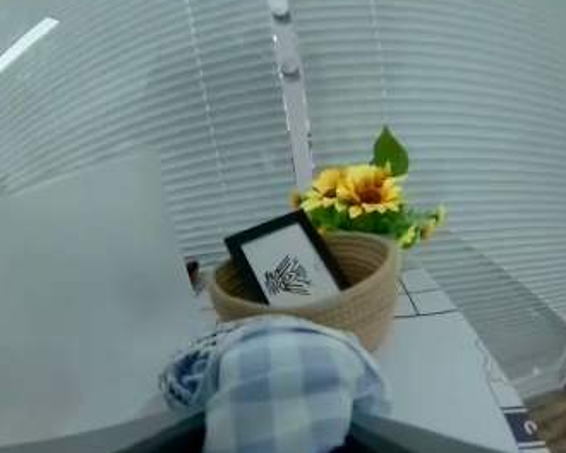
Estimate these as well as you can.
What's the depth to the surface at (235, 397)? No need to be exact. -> About 7 cm
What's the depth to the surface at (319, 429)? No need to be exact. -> About 7 cm
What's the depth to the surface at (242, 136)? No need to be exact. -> About 52 cm
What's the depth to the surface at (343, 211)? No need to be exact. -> About 34 cm
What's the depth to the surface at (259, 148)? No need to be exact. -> About 52 cm
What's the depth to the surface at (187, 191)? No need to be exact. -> About 55 cm
